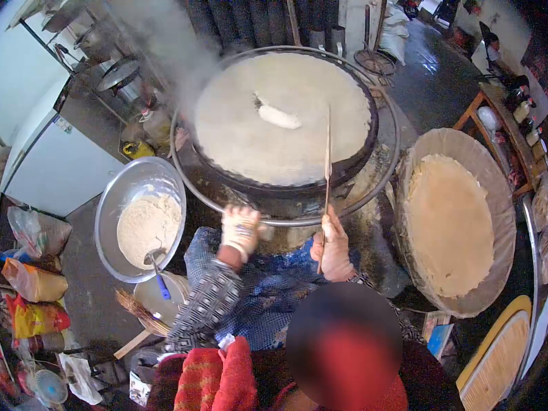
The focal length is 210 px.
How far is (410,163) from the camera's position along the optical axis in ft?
2.02

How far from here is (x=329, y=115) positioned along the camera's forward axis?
0.58 m

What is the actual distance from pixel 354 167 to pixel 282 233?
58.3cm

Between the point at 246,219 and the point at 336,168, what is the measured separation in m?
0.27

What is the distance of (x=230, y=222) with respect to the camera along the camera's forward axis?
1.692ft

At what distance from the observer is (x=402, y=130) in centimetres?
110.0

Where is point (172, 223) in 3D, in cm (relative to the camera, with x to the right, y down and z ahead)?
(-43.0, 7.8, 82.2)

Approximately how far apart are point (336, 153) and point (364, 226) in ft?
1.91

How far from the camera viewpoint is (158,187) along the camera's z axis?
0.91 meters

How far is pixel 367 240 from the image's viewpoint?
3.128 ft

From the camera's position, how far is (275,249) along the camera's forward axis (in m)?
1.05

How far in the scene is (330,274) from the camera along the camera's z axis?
403 millimetres

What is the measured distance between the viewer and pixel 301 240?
1.03 meters

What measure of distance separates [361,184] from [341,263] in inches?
28.45

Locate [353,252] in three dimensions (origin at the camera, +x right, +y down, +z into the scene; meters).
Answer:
(0.371, 0.218, 0.917)

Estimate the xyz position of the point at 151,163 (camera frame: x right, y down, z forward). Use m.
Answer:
(-0.527, -0.183, 0.783)

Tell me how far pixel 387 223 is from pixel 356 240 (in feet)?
0.75

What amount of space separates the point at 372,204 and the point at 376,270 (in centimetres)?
34.3
